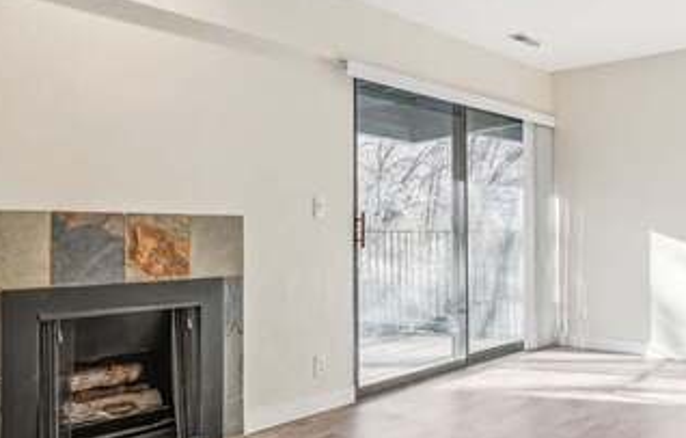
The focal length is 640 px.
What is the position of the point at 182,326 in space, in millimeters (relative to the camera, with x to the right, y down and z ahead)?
(-797, 546, 3364)

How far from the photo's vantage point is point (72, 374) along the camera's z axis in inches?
120

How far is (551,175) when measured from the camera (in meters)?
5.88

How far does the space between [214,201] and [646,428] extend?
8.75 ft

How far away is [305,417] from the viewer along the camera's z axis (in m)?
3.78

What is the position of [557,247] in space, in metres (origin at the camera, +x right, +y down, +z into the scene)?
(2.03, 0.26, 5.83)

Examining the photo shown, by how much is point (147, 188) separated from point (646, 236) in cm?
412

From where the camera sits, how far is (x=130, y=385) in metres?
3.33

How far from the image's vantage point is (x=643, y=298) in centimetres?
529

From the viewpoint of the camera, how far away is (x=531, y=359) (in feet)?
17.4

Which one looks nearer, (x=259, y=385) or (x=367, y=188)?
(x=259, y=385)

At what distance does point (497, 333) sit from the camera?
18.0 feet

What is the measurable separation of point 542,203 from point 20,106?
4.38 meters

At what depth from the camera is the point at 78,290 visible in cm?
295

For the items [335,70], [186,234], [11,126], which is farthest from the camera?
[335,70]

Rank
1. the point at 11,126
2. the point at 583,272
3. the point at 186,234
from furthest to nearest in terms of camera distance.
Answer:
the point at 583,272 > the point at 186,234 > the point at 11,126

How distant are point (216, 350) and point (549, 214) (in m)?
3.59

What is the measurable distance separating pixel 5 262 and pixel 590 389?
356 centimetres

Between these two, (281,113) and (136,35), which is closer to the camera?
(136,35)

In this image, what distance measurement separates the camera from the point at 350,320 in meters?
4.09

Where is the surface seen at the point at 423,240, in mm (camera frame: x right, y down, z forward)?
(631, 163, 4836)

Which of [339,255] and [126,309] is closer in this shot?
[126,309]

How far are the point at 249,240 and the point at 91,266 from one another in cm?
85
